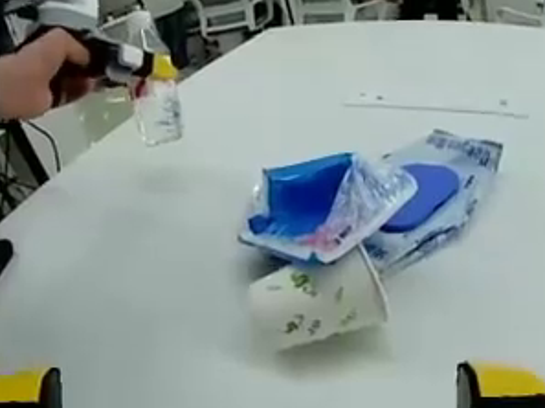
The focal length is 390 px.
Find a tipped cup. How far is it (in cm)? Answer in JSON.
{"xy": [316, 302], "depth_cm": 23.5}
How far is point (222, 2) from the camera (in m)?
2.750
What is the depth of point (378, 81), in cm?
61.7
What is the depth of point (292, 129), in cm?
54.1
